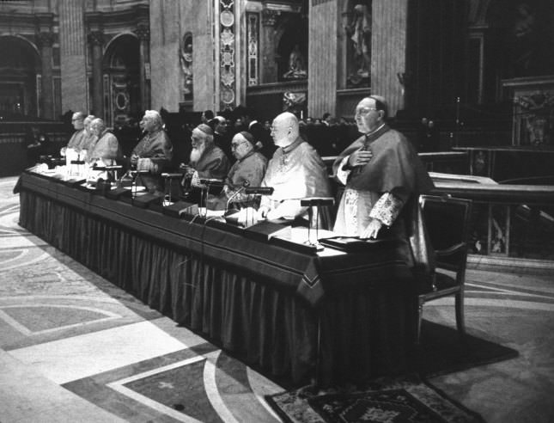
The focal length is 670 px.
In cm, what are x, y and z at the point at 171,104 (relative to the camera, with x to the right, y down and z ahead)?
(-325, -329, 2055)

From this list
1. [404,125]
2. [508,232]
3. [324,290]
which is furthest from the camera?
[404,125]

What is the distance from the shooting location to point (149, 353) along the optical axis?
4.60 meters

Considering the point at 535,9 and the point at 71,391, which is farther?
the point at 535,9

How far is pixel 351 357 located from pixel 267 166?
2.05 meters

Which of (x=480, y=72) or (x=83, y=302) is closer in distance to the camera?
(x=83, y=302)

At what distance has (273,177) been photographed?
511 cm

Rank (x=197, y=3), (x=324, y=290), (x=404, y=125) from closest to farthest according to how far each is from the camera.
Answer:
(x=324, y=290) < (x=404, y=125) < (x=197, y=3)

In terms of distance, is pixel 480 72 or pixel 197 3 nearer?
pixel 480 72

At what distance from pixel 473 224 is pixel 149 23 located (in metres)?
18.2

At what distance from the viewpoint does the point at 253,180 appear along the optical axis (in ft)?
18.4

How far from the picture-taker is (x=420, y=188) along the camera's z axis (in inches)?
165

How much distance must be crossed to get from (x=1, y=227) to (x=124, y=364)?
21.6ft

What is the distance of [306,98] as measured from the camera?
56.8ft

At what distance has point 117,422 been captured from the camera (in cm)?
351

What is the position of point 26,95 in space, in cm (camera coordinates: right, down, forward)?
(-958, -445, 2548)

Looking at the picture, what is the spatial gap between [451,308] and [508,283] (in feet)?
3.68

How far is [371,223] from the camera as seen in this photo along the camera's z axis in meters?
4.11

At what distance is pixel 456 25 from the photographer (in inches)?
549

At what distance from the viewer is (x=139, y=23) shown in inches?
898

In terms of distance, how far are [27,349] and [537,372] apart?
11.4 ft

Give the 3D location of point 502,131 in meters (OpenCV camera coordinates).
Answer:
(3.97, -1.41, 11.73)

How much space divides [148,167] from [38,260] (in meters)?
1.74
